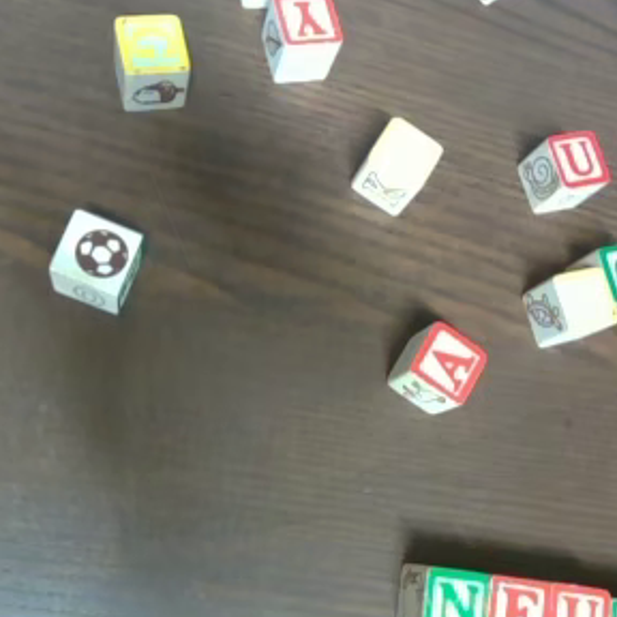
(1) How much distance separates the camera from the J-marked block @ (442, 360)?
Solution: 12.4 inches
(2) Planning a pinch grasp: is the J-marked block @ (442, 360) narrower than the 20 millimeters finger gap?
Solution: no
